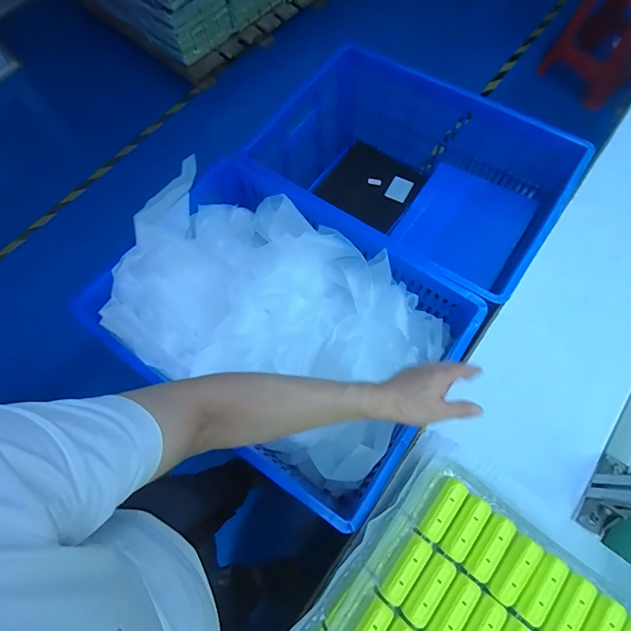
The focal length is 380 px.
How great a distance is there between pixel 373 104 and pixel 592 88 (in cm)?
153.5

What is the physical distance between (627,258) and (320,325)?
62.2 cm

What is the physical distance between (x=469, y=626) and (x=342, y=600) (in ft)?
0.473

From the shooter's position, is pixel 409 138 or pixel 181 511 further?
pixel 409 138

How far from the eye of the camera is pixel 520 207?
1.012 meters

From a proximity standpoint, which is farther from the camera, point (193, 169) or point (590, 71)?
point (590, 71)

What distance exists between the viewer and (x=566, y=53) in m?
1.926

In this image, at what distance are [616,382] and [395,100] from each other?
2.852 ft

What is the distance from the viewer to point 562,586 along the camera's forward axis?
420 mm

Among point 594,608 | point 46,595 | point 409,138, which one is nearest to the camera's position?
point 46,595

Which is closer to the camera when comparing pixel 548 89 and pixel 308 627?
pixel 308 627

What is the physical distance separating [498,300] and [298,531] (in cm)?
99.9

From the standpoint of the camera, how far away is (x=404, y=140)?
115.1 cm

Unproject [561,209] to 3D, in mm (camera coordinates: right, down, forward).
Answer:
(508, -220, 783)

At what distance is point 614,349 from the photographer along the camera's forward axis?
689 mm

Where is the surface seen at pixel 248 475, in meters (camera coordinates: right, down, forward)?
(-0.225, 0.534, 1.261)

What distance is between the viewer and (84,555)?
0.226m

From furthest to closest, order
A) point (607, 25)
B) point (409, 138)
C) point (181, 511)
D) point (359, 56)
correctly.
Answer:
1. point (607, 25)
2. point (409, 138)
3. point (359, 56)
4. point (181, 511)

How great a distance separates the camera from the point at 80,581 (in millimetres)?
212

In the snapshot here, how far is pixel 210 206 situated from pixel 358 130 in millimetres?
587

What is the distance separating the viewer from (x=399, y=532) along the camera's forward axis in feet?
1.619

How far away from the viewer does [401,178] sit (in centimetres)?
114.1

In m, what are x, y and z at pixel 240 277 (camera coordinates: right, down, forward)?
(-0.158, -0.080, 0.797)
